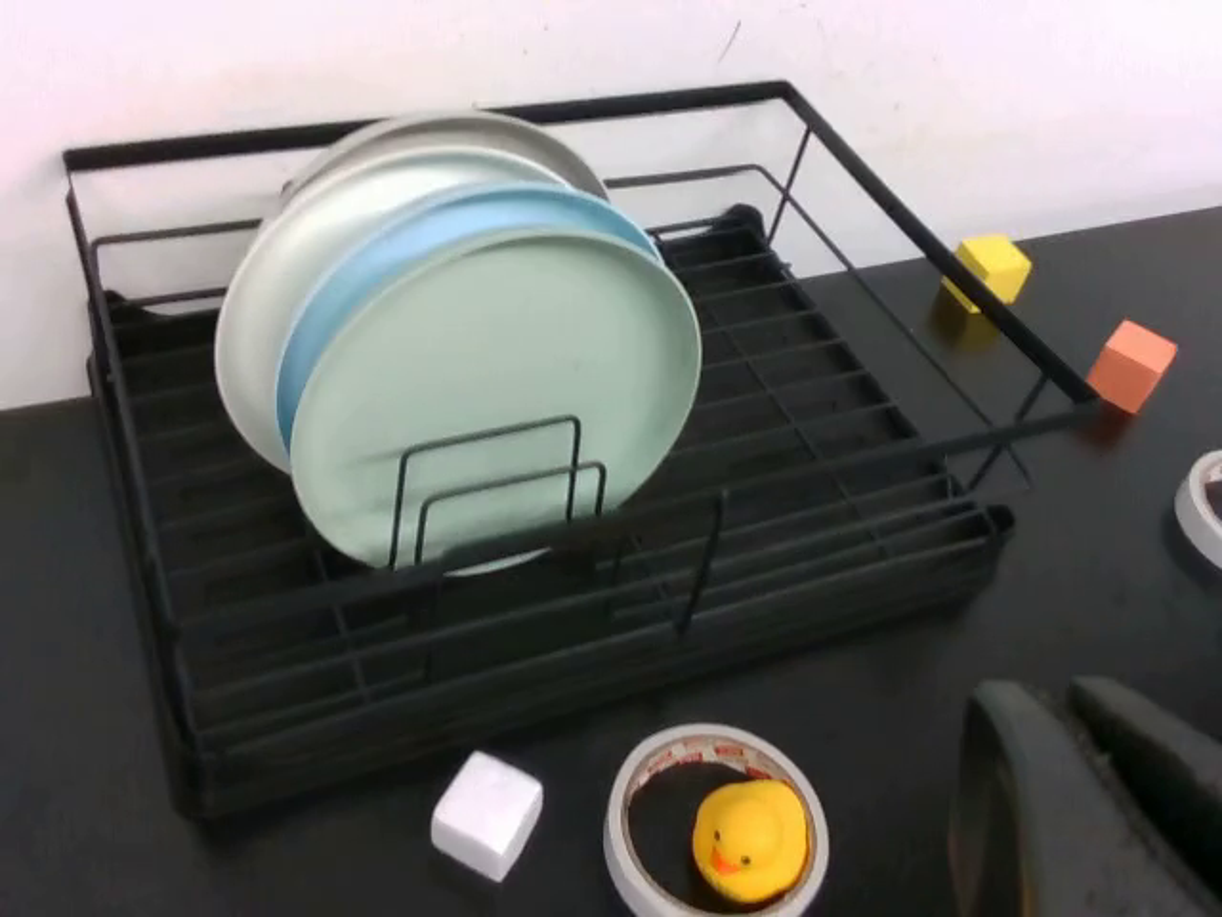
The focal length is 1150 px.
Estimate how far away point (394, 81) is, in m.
0.613
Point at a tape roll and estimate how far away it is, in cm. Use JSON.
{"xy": [711, 744], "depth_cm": 52.1}
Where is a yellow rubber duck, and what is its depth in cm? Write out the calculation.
Pixel: (753, 831)
Edge pixels: (692, 841), (808, 841)
Span in the image = 808 - 692 = 116 px
Actual span ≈ 4.8 cm
Depth = focal length × actual span / span in the image = 1150 × 4.8 / 116 = 47.6 cm
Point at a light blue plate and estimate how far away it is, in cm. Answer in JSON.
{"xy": [443, 220], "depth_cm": 46.3}
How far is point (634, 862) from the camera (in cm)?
47.4
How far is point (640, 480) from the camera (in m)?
0.580
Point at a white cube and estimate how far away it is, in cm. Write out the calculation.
Pixel: (489, 807)
Edge pixels: (445, 793), (528, 837)
Span in the image = √((528 - 445)² + (837 - 793)²) = 94 px
Actual span ≈ 3.9 cm
Depth = focal length × actual span / span in the image = 1150 × 3.9 / 94 = 47.7 cm
